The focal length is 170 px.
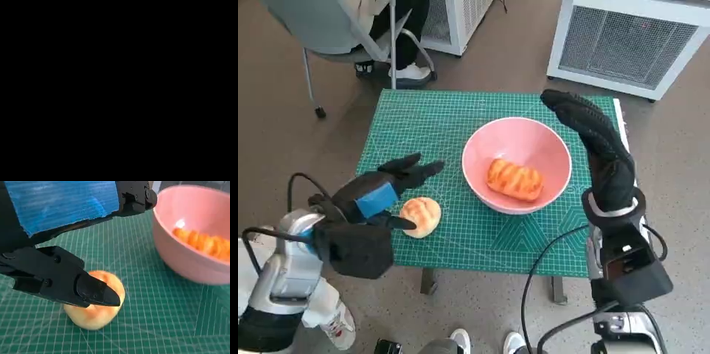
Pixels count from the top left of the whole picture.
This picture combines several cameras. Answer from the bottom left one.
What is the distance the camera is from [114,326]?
22.5cm

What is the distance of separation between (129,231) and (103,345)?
0.227 metres

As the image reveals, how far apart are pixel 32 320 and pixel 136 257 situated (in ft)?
0.613

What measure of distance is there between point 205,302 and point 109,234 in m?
0.212

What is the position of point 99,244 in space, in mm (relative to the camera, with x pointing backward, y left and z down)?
(-322, 29, -43)

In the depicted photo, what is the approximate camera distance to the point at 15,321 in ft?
0.715

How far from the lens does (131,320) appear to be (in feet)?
0.761

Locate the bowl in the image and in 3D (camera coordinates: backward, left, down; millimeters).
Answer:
[202,265], at (-192, -101, -3)

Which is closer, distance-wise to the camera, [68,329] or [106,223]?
[68,329]

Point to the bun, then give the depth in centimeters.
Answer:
(93, 310), 18.5 centimeters

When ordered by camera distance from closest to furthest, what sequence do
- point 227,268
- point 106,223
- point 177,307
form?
point 227,268
point 177,307
point 106,223

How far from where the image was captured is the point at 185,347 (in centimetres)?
21.6

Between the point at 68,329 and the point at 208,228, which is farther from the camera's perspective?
the point at 208,228

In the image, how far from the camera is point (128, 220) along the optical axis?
380 mm

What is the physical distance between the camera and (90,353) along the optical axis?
20.3 cm

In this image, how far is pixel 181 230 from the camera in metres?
0.266

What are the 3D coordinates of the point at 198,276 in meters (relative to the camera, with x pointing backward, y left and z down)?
(-0.214, -0.106, 0.012)

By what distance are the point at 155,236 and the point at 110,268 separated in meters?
0.094

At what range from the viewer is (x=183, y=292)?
0.883 feet
